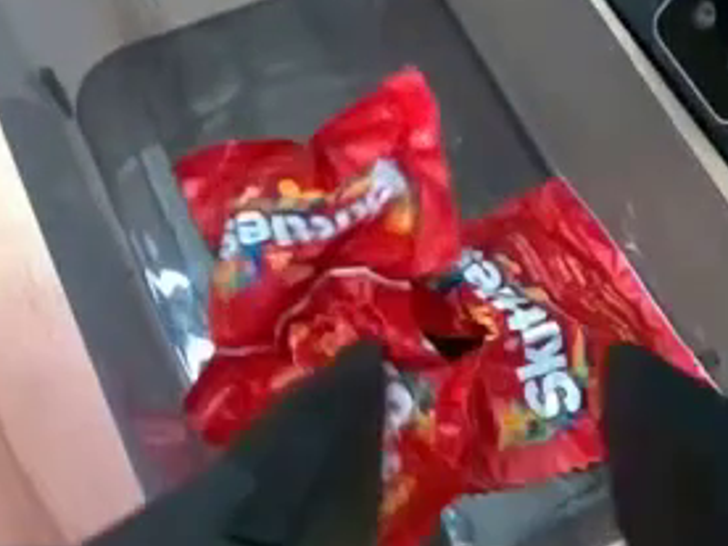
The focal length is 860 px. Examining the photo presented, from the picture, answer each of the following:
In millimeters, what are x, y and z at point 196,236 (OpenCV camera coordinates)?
(-46, -10, 241)

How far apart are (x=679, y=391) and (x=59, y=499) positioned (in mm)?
173

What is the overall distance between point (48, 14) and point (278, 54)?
0.069 m

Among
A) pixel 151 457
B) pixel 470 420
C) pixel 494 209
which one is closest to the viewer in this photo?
pixel 151 457

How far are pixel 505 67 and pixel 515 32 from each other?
0.011 metres

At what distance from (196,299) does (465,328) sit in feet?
0.244

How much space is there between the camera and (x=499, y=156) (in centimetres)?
25.3

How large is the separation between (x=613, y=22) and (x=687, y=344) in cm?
11.3

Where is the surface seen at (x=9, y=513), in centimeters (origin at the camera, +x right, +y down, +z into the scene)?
(-8.5, 5.8, 21.5)

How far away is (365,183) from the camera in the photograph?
0.209 metres

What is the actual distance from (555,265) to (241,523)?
0.561 feet

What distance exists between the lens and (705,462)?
74 mm

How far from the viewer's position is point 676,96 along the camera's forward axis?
26.5 cm

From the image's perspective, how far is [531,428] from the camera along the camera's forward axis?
203 millimetres

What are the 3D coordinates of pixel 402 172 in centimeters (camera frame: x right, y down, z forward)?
(1.0, -2.4, 20.8)

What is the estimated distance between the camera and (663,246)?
0.785 ft

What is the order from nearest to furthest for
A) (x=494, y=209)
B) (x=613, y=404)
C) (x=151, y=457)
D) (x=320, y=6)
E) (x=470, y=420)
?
(x=613, y=404) → (x=151, y=457) → (x=470, y=420) → (x=494, y=209) → (x=320, y=6)

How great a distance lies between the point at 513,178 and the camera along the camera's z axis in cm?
25.0

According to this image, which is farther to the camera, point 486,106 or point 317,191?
point 486,106

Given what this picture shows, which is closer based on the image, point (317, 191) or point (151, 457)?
point (151, 457)

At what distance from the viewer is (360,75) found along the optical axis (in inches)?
10.28

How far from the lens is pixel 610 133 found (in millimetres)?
243

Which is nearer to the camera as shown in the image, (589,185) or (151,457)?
(151,457)
